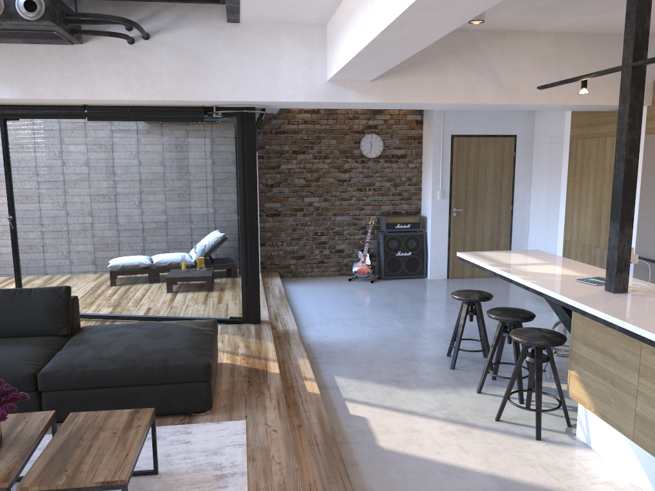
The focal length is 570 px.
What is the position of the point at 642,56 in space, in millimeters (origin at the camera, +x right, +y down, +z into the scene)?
(1905, -1196, 3430)

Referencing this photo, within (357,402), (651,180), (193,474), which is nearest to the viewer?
(193,474)

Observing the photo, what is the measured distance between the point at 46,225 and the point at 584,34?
5.40 meters

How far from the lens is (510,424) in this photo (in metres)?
3.83

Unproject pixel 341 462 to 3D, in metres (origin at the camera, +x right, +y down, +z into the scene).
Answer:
(0.08, 1.16, 3.16)

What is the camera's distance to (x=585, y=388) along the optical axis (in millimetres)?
3404

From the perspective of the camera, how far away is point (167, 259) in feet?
18.3

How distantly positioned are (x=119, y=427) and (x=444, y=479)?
69.7 inches

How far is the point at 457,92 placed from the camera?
4.93m

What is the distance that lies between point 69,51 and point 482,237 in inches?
240

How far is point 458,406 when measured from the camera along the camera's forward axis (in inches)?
162

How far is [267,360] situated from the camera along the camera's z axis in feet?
14.7

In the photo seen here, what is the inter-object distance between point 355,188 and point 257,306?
11.8ft

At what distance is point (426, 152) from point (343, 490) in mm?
6366

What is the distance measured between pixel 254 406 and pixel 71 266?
3.08m

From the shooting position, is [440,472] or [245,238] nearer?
[440,472]

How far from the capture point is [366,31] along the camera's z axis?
3.26 meters

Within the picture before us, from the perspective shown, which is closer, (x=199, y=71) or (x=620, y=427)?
(x=620, y=427)

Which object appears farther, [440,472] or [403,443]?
[403,443]

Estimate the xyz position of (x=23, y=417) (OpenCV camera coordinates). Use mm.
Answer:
(-1454, 781, 2718)

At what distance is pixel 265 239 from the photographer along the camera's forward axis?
8.49 m

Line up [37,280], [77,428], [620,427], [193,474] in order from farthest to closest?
[37,280]
[620,427]
[193,474]
[77,428]

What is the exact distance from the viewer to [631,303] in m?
3.41
